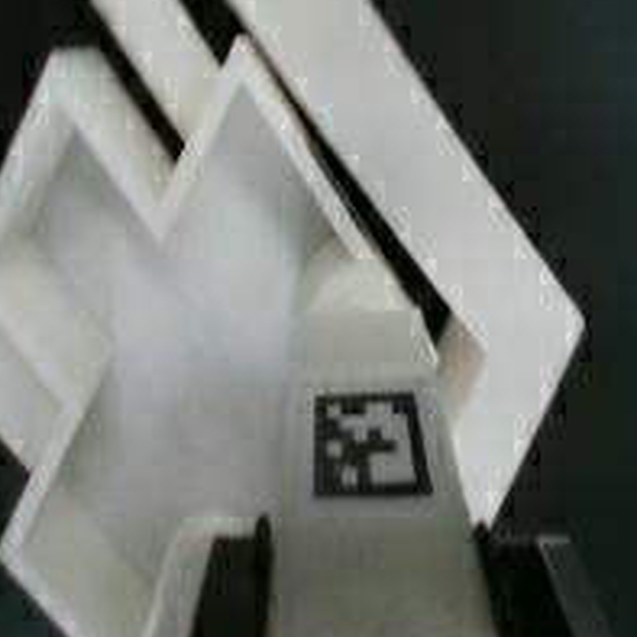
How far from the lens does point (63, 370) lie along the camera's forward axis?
137 millimetres

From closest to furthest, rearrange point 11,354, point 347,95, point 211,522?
point 347,95
point 11,354
point 211,522

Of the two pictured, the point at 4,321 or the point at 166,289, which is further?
the point at 166,289

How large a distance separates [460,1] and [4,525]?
6.76 inches

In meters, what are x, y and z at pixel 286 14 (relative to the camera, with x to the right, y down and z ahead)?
(-0.008, -0.041, 0.123)

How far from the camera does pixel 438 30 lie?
0.152 meters

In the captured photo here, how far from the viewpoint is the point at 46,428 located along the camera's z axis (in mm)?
151

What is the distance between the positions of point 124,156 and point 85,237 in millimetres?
36

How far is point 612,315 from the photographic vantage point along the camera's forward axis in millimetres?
170

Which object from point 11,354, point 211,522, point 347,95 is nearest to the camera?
point 347,95

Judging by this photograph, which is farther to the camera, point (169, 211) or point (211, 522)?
point (211, 522)

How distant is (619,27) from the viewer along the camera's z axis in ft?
0.507

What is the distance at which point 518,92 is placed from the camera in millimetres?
156

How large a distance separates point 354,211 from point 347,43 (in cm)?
3.4

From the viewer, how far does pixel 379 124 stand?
128 mm

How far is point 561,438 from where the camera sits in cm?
17.6

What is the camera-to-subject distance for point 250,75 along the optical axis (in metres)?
0.124

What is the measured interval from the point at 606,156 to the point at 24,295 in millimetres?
173

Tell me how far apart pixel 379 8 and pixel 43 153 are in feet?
0.312

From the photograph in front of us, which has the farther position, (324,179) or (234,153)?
(234,153)

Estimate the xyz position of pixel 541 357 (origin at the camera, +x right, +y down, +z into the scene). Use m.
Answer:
(0.062, 0.006, 0.141)

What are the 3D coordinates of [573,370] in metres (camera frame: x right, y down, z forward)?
(0.087, 0.010, 0.172)

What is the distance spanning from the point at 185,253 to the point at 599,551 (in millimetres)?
157
